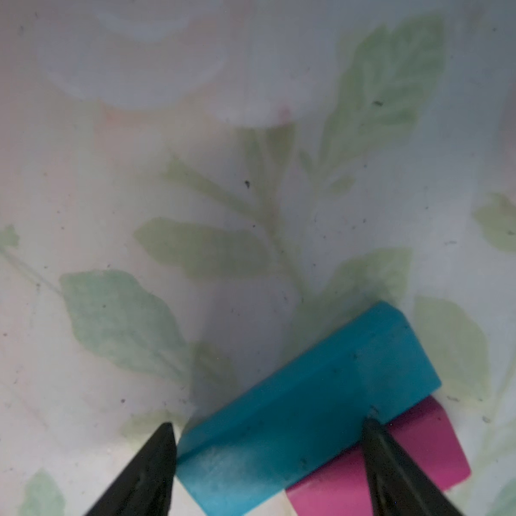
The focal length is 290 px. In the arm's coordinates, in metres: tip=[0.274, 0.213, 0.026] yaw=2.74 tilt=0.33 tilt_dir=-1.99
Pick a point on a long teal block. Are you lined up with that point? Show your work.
Long teal block: at (278, 432)
Where the gripper would land: (261, 430)
Offset right in the picture ≈ 0.006 m
Offset up in the picture ≈ -0.001 m
Picture right, in the arm's axes = (cos(yaw), sin(yaw)) = (cos(2.74), sin(2.74)) = (-0.920, 0.391)
Picture up, in the arm's axes = (-sin(yaw), cos(yaw)) = (-0.391, -0.920)
Move = offset right × picture right + offset up × picture up = 0.006 × (-0.920, 0.391) + (-0.001) × (-0.391, -0.920) = (-0.005, 0.003) m
New position = tip + move = (0.274, 0.213) + (-0.005, 0.003) = (0.269, 0.216) m
Length of the move = √((-0.005)² + 0.003²) = 0.006 m
Lined up (within 0.02 m)? 0.006 < 0.02, so yes
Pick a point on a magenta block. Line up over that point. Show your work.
Magenta block: at (333, 491)
Where the gripper would land: (261, 430)
Offset right in the picture ≈ 0.025 m
Offset up in the picture ≈ -0.021 m
Picture right, in the arm's axes = (cos(yaw), sin(yaw)) = (cos(2.74), sin(2.74)) = (-0.920, 0.391)
Picture up, in the arm's axes = (-sin(yaw), cos(yaw)) = (-0.391, -0.920)
Move = offset right × picture right + offset up × picture up = 0.025 × (-0.920, 0.391) + (-0.021) × (-0.391, -0.920) = (-0.015, 0.029) m
New position = tip + move = (0.274, 0.213) + (-0.015, 0.029) = (0.259, 0.242) m
Length of the move = √((-0.015)² + 0.029²) = 0.033 m
Already lined up (within 0.02 m)? 0.033 ≥ 0.02, so no
